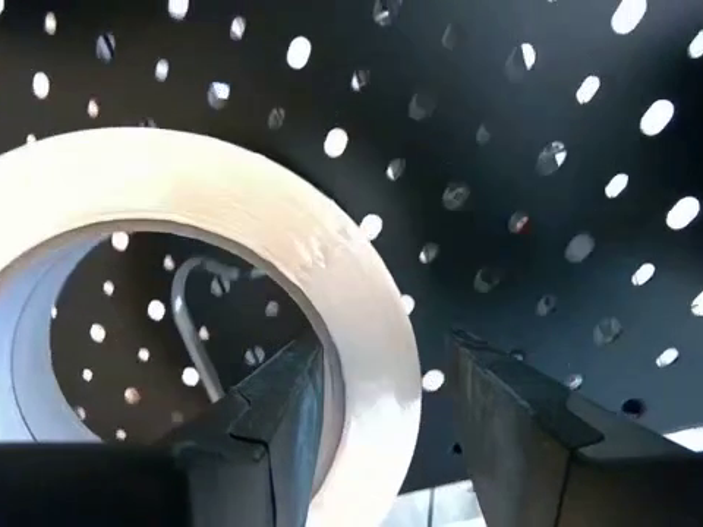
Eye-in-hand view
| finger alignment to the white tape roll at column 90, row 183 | Left by 6.1 cm / up by 3.7 cm |
